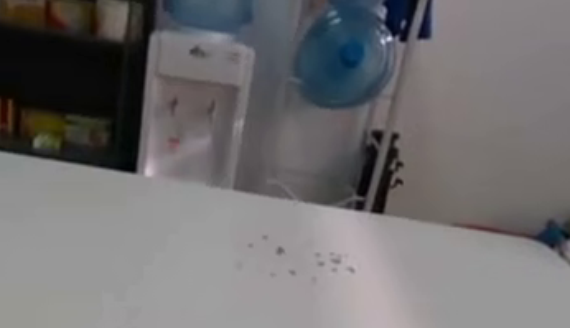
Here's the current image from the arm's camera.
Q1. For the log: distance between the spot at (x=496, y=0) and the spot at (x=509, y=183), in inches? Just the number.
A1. 24.8

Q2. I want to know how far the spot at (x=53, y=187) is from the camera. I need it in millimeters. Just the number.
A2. 574

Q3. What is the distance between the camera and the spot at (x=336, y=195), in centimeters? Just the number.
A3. 199.3

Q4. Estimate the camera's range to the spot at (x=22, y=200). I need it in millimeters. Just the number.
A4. 526

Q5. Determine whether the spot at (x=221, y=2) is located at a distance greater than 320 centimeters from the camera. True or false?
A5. false

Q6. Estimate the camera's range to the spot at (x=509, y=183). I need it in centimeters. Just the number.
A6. 207.3

